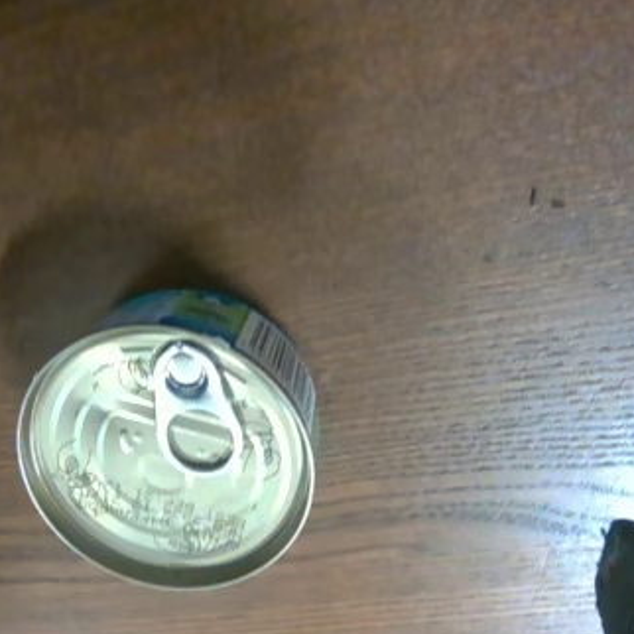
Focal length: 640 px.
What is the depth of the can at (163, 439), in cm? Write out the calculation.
Real size ~ 7.5 cm
Edge pixels: (18, 439), (316, 439)
Apparent size = 316 - 18 = 298 px
Depth = focal length * real size / apparent size = 640 * 7.5 / 298 = 16.1 cm
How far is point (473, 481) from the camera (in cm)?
18.7
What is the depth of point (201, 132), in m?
0.16
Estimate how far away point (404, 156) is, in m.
0.16
